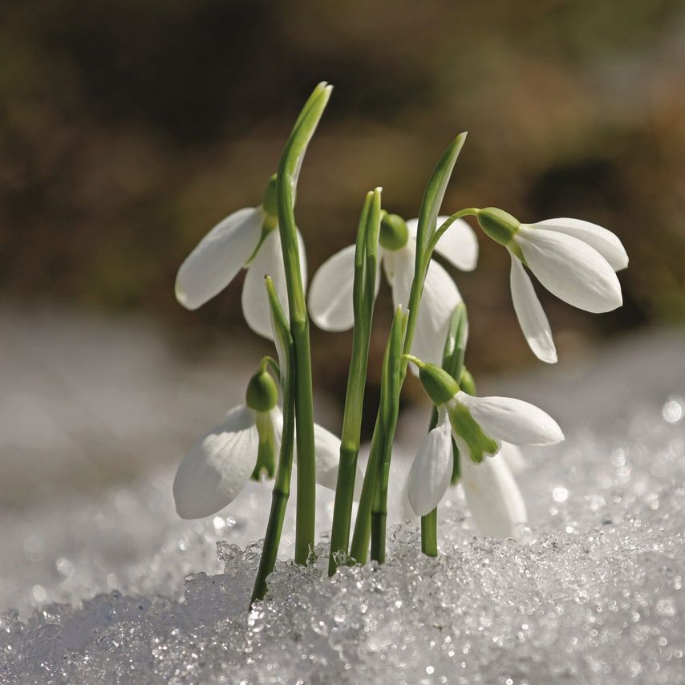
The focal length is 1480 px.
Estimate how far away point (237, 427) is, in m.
0.264
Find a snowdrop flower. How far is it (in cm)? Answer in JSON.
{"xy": [245, 454], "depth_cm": 26.0}
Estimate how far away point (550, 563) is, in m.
0.276
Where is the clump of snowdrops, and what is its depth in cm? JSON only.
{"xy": [411, 346], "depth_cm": 28.0}
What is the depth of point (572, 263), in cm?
25.3
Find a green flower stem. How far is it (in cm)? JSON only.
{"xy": [299, 314], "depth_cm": 25.9}
